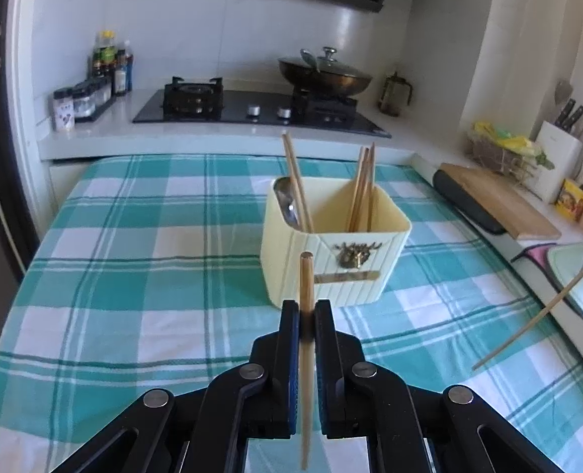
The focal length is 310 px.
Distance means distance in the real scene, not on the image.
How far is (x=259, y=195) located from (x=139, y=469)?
579 mm

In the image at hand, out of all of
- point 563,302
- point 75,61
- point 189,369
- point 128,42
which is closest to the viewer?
point 189,369

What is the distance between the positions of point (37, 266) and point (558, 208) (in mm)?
1330

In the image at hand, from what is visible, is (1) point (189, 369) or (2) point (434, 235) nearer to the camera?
(1) point (189, 369)

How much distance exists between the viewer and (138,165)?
2.038 feet

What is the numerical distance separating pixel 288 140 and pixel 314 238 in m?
0.16

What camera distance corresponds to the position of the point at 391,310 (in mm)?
411

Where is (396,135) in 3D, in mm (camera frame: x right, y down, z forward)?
(338, -327, 931)

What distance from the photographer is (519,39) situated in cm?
71.6

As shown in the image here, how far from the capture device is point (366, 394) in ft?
0.21

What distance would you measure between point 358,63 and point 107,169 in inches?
42.96

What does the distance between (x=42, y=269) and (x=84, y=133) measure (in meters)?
0.43

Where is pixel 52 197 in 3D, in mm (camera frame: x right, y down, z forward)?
(-639, -99, 642)

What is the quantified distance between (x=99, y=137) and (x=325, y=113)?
2.189ft

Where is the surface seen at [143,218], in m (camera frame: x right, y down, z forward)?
(-0.253, -0.030, 0.487)

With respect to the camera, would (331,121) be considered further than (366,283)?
Yes

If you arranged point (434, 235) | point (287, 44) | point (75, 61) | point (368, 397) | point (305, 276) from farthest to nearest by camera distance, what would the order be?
point (287, 44) → point (75, 61) → point (434, 235) → point (305, 276) → point (368, 397)

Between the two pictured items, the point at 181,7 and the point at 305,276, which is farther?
the point at 181,7

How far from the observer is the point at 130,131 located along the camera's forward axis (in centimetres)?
64.3

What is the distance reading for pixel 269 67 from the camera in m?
1.12

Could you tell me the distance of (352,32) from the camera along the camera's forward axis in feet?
3.56

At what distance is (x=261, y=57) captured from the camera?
3.575 feet

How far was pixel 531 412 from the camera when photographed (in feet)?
0.89
